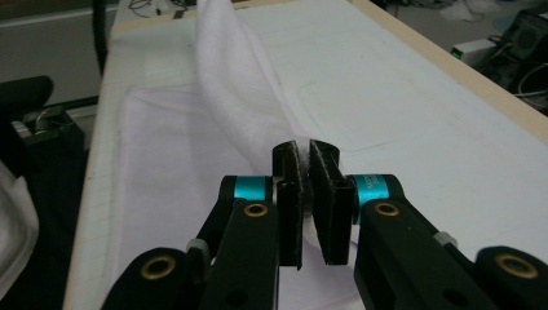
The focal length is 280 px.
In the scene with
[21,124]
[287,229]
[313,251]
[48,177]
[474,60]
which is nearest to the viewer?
[287,229]

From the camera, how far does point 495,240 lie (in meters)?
0.246

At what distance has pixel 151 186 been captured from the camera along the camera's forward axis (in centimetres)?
29.8

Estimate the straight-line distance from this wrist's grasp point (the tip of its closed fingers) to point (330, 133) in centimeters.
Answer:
24.2

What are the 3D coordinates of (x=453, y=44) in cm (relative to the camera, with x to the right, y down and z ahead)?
(110.7, -68.0, 172.3)

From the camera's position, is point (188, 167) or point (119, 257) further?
point (188, 167)

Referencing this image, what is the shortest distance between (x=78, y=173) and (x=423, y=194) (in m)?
0.515

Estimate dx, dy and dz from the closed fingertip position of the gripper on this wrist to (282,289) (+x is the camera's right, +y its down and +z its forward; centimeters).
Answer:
(-0.2, 10.3, 11.3)

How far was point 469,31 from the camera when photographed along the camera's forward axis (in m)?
1.825

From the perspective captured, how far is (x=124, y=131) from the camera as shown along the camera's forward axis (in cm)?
35.9

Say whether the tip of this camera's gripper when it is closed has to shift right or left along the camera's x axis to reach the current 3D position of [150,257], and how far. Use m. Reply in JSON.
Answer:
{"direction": "left", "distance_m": 0.034}

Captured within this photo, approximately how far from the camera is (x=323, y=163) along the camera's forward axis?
91mm

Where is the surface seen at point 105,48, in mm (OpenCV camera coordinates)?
(-330, -207, 545)

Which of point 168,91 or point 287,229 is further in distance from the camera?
point 168,91

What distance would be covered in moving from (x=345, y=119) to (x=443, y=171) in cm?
12.6

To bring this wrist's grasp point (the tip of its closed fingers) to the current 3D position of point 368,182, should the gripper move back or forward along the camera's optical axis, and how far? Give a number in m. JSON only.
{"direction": "back", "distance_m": 0.029}

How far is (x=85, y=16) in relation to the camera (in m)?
2.257

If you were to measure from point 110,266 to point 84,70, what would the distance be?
186.3cm

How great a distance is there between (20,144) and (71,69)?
1451mm

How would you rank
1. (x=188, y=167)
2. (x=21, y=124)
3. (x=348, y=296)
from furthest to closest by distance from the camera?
(x=21, y=124), (x=188, y=167), (x=348, y=296)

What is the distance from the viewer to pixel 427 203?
273mm

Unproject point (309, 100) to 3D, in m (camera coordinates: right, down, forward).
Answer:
(0.049, -0.076, 0.391)

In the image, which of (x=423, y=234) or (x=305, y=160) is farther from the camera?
(x=305, y=160)

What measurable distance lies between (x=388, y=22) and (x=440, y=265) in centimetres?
64.4

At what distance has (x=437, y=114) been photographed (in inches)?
14.21

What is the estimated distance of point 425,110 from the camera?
0.366 metres

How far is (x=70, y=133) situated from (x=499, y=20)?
8.566 ft
